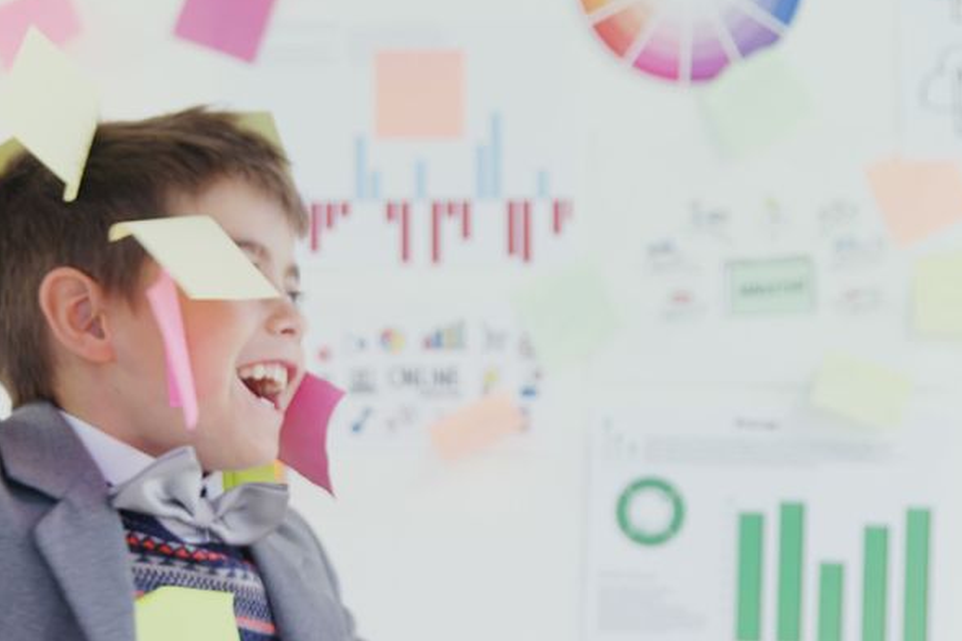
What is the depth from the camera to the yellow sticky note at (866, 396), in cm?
147.2
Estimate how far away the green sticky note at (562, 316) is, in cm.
150.0
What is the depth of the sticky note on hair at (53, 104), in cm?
88.4
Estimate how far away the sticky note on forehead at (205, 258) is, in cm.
84.2
